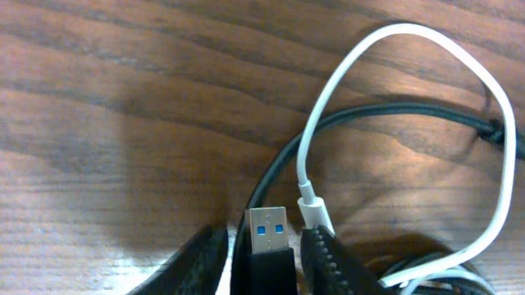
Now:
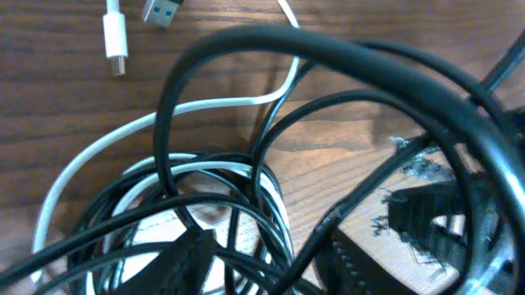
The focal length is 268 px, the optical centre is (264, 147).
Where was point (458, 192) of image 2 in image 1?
moved
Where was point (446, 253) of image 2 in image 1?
moved
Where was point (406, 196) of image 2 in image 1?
moved
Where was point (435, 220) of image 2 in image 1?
out of view
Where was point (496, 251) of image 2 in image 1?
out of view
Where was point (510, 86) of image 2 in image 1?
out of view
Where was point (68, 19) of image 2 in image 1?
out of view
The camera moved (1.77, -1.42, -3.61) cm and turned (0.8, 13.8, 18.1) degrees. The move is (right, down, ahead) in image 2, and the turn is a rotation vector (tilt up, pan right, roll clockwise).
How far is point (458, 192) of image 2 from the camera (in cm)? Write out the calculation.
Same point in image 1: it moved, so can't triangulate
Depth ≈ 8.9 cm
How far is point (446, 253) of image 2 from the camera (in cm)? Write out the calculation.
Same point in image 1: it moved, so can't triangulate
Depth ≈ 9.2 cm
